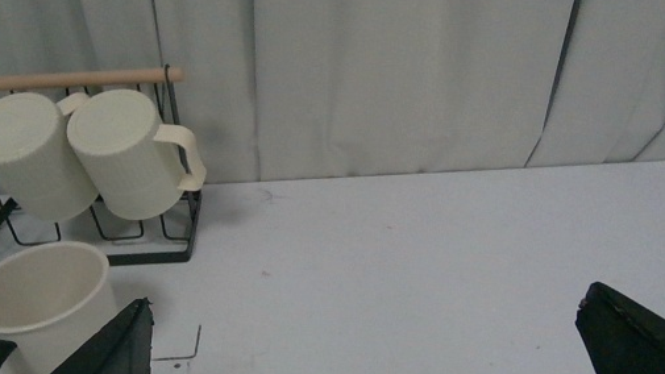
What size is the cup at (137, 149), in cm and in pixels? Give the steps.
True size ≈ 11.8 cm
Opposite edges: (103, 92), (172, 206)
Size in the image = √((172 − 103)² + (206 − 92)²) = 133 px
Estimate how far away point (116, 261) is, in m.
0.521
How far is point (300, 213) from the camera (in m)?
0.593
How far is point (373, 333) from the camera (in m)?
0.437
